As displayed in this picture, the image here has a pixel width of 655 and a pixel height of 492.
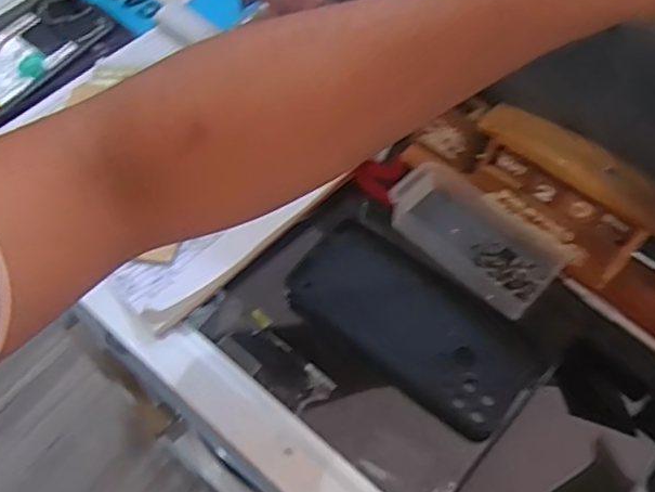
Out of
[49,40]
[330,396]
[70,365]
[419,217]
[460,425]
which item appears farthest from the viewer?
[70,365]

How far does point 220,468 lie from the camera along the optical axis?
1.09 meters

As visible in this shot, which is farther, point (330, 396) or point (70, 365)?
point (70, 365)

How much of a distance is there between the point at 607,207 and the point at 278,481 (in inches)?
10.55

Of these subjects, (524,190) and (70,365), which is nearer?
(524,190)

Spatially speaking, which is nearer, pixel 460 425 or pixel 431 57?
pixel 431 57

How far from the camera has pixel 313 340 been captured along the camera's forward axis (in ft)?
2.25

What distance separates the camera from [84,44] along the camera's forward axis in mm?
552

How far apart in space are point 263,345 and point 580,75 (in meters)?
0.43

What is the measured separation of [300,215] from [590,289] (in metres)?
0.21

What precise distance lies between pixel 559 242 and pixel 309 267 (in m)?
0.17

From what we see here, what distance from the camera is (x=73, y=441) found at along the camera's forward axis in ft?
4.55

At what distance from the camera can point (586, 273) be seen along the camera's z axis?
0.44 meters

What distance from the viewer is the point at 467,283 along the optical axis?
45.5 cm

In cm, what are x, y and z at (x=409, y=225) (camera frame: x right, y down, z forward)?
(6.2, -1.6, 47.7)

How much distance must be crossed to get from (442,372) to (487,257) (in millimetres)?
93

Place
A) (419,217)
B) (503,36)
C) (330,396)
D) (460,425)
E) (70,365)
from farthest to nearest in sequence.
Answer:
(70,365) > (330,396) > (419,217) > (460,425) > (503,36)

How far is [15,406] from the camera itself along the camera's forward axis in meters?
1.40

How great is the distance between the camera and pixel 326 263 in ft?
1.49

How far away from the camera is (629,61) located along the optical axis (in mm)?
364

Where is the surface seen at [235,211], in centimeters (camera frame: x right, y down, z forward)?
(-4.4, -1.7, 30.1)

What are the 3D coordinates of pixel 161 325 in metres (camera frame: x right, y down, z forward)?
(-0.111, 0.053, 0.427)

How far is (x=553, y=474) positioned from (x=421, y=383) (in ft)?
0.78
